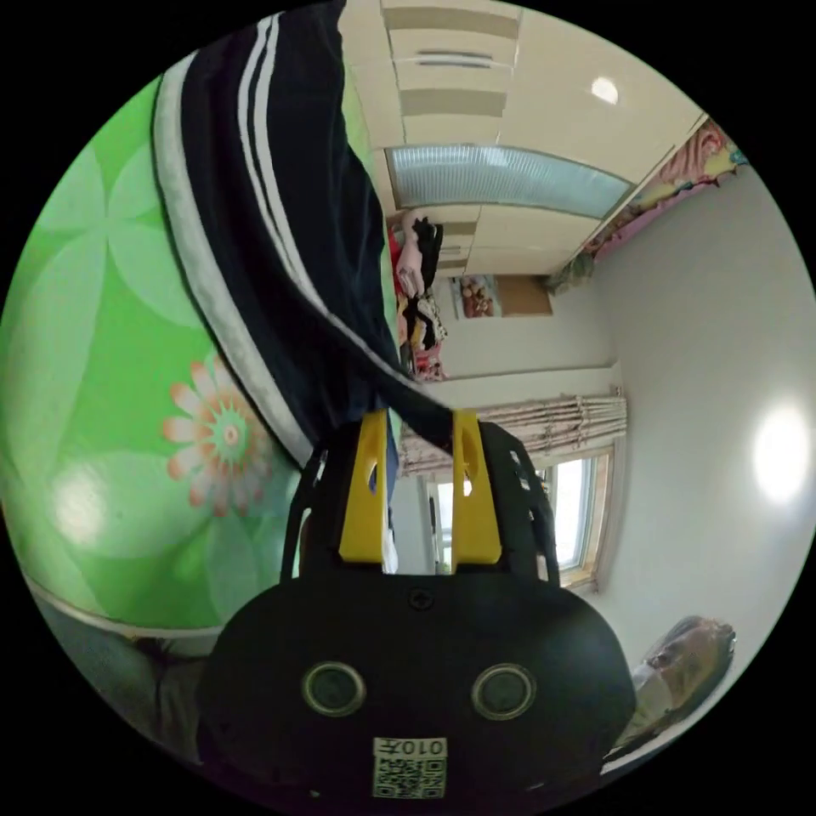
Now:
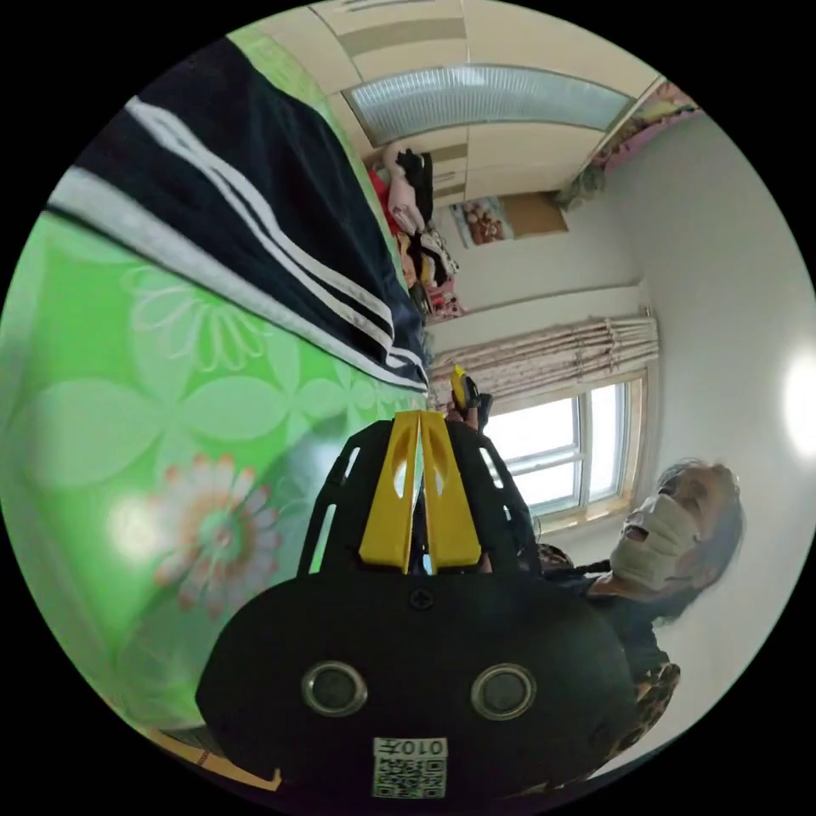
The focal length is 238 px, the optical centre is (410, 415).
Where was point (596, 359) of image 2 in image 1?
[565, 434]
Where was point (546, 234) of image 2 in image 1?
[532, 315]
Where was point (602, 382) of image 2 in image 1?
[569, 457]
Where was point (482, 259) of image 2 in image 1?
[469, 331]
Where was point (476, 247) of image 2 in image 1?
[466, 320]
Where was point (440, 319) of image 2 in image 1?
[422, 380]
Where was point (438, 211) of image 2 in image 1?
[438, 280]
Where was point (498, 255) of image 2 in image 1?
[485, 329]
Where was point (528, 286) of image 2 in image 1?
[508, 361]
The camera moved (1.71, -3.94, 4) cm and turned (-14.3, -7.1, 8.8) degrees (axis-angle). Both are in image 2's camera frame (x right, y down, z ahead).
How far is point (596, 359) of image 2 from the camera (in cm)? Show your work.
In image 1: (565, 434)
Lens distortion: too large to triangulate
Depth ≈ 198.5 cm
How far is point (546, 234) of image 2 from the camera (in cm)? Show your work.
In image 1: (532, 315)
Lens distortion: too large to triangulate
Depth ≈ 190.2 cm
